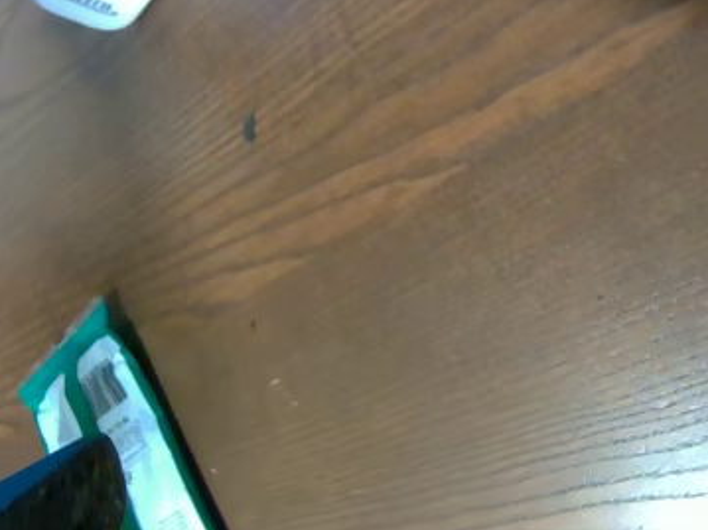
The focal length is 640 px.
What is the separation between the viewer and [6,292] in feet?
1.792

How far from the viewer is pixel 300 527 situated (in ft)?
1.224

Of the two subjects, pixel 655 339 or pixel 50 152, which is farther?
pixel 50 152

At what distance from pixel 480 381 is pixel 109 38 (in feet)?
1.102

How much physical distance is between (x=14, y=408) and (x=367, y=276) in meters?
0.370

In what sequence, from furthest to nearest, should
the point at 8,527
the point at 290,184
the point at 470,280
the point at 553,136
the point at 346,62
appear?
1. the point at 290,184
2. the point at 346,62
3. the point at 470,280
4. the point at 553,136
5. the point at 8,527

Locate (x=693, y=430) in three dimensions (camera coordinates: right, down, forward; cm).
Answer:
(13.5, 6.6, 24.1)

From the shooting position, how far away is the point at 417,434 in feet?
1.052

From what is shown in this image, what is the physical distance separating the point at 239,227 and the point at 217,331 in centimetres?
6.7

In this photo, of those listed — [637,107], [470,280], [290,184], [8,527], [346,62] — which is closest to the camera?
[8,527]

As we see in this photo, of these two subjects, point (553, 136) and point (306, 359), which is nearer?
point (553, 136)

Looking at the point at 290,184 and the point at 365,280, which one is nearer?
the point at 365,280

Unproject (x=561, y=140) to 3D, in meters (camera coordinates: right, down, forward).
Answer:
(0.089, -0.053, 0.265)

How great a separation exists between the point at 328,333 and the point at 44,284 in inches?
10.72

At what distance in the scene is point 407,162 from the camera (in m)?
0.312

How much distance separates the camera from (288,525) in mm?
378

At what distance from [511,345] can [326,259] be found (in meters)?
0.112

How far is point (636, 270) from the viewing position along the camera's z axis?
250 mm

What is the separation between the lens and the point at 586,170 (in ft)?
0.851

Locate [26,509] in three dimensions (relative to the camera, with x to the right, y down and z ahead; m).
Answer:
(-0.038, 0.029, 0.080)

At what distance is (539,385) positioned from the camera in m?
0.279

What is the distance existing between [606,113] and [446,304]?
0.114 metres

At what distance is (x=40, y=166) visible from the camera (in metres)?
0.505
